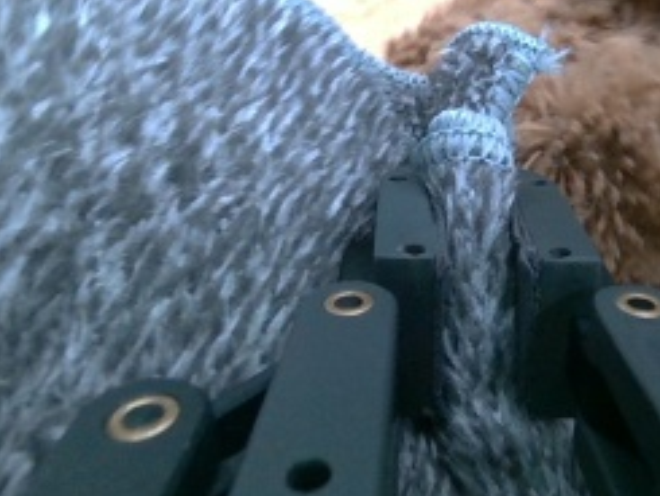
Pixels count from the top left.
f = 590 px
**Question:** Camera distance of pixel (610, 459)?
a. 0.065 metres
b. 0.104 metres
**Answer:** a.

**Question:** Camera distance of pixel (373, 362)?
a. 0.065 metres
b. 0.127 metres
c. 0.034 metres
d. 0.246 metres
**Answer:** a.

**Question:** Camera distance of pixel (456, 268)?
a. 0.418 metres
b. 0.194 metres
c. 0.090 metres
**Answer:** c.

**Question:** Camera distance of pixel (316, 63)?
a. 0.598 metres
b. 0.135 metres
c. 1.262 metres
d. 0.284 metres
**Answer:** b.

